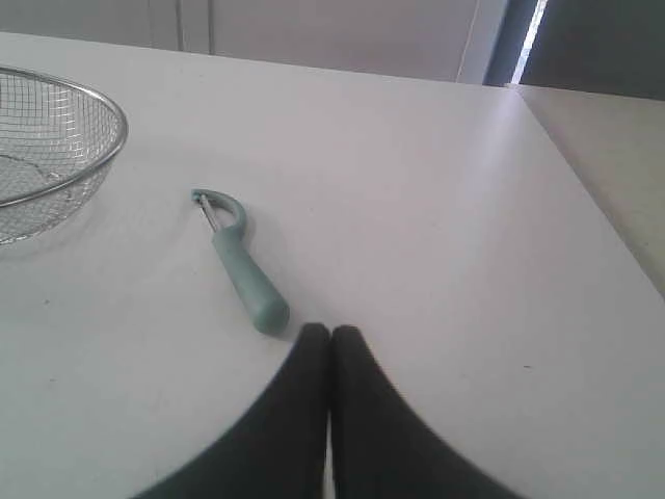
Question: I want to know how far the spot at pixel x=552, y=208 is from the camera. (Unit: cm)
Answer: 45 cm

Question: I want to know how far the spot at pixel x=539, y=134 is from the camera. (Unit: cm)
Answer: 56 cm

Question: I want to know how far the spot at pixel x=540, y=121 is from the camera. (Unit: cm)
Answer: 60 cm

Question: I want to know how far the spot at pixel x=184, y=220 is from the camera. (Unit: cm)
Answer: 39 cm

Question: I want to know how far the spot at pixel x=447, y=58 is from the camera. (Unit: cm)
Answer: 103 cm

